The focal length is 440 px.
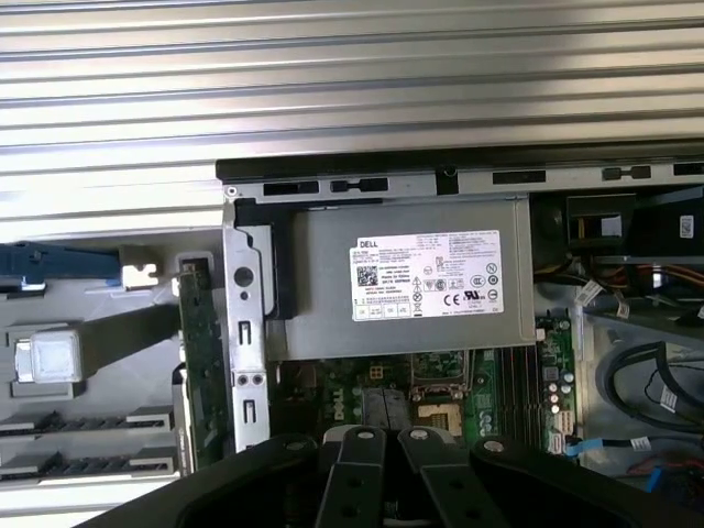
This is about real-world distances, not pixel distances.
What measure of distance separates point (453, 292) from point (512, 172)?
6.6 centimetres

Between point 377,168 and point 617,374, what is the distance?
1.045ft

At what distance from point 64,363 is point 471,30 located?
0.39m

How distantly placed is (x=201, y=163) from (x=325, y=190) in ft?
0.68

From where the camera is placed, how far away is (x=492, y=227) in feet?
0.73

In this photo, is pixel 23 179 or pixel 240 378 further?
pixel 23 179

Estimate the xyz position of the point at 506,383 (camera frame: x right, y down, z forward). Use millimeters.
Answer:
(130, 97, 365)

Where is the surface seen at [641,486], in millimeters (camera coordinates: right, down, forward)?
(255, 192, 379)

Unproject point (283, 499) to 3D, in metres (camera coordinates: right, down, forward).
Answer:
(-0.016, 0.054, 0.100)

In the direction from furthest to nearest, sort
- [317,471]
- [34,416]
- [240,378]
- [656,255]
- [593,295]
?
[34,416] → [593,295] → [656,255] → [240,378] → [317,471]

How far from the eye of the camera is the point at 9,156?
375 millimetres

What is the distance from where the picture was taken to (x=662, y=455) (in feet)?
1.25

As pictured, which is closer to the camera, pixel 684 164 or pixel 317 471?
pixel 317 471

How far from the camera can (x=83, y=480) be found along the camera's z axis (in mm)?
377

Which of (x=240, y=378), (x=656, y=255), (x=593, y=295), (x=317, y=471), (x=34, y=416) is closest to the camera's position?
(x=317, y=471)

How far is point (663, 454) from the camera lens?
38.2cm

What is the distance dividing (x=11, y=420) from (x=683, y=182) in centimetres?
50.0

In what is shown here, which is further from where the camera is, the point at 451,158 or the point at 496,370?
the point at 496,370

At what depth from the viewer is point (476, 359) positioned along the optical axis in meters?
0.37

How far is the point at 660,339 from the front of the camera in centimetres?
28.5

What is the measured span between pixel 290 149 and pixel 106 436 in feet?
0.96

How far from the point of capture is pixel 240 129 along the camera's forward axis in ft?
1.23

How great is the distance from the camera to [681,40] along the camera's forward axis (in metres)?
0.37
